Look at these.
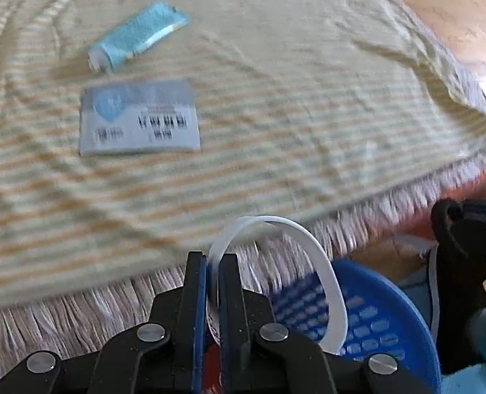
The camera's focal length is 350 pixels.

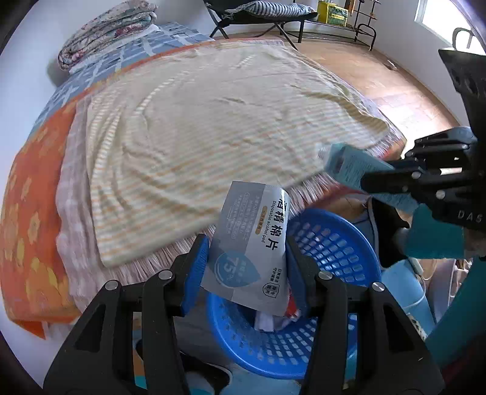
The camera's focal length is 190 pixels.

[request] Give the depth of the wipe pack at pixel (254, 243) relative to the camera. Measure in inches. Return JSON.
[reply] {"answer_in": 4.3}
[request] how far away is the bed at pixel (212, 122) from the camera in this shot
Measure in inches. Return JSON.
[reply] {"answer_in": 10.1}
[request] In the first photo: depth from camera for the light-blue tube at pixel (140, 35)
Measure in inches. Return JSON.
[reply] {"answer_in": 9.8}
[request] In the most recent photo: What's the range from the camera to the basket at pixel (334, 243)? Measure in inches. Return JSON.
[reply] {"answer_in": 11.4}
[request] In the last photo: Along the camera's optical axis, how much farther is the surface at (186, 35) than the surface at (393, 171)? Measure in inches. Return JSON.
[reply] {"answer_in": 20.3}
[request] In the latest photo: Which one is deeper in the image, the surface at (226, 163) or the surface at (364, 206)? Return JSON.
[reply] {"answer": "surface at (364, 206)"}
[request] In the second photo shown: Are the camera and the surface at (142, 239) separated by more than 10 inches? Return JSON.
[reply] {"answer": false}
